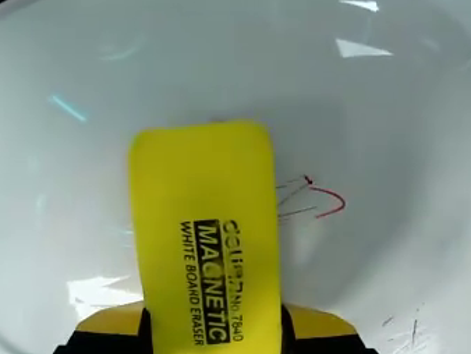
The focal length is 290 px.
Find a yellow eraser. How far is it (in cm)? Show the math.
Location: (201, 180)
Edge pixels: (139, 269), (278, 260)
Apparent span = √((278 - 139)² + (269 - 260)²) = 139 px
Real span ≈ 4.7 cm
Depth = focal length × real span / apparent span = 290 × 4.7 / 139 = 9.8 cm
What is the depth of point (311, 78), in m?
0.124
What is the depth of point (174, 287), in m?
0.094
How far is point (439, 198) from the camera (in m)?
0.120
